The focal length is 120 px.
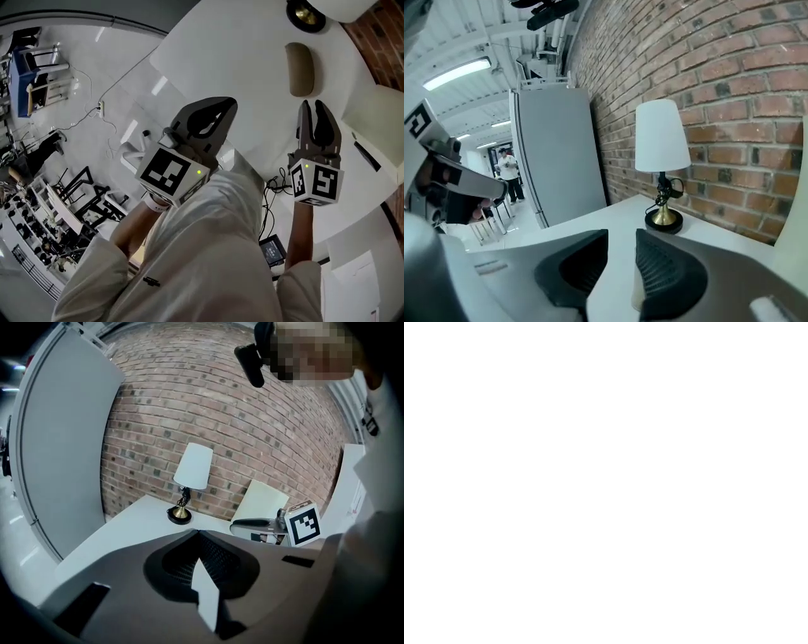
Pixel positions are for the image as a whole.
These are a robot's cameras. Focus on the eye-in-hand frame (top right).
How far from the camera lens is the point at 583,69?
1081 mm

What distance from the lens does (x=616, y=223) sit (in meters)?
0.420

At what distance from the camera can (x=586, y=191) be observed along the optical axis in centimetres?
90.2

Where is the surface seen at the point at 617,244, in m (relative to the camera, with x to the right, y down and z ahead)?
(0.030, 0.254, 0.313)

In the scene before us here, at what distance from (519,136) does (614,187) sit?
0.768 m

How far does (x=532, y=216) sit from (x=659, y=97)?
106.81 inches

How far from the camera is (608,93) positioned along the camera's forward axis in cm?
74.2

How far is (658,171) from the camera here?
0.257m

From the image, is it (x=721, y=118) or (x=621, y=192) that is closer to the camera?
(x=721, y=118)

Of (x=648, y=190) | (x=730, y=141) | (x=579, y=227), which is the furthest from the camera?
(x=648, y=190)

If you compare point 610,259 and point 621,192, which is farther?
point 621,192

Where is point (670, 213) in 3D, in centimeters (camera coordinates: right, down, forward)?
(20.7, 17.2, 33.2)

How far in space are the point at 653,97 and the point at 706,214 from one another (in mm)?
477

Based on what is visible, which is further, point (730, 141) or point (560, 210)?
point (560, 210)

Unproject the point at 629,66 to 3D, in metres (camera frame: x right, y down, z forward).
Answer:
(0.102, -0.471, 0.505)

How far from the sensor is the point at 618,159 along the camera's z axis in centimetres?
78.8

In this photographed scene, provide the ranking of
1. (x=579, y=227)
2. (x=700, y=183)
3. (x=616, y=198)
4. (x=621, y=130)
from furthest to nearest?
1. (x=616, y=198)
2. (x=621, y=130)
3. (x=579, y=227)
4. (x=700, y=183)

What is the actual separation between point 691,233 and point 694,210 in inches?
3.97

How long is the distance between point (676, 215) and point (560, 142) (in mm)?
790

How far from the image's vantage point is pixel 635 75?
484 millimetres

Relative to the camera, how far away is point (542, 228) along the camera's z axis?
2.482 ft

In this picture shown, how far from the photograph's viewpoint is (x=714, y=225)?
25.9cm

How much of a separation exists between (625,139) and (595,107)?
0.470 metres
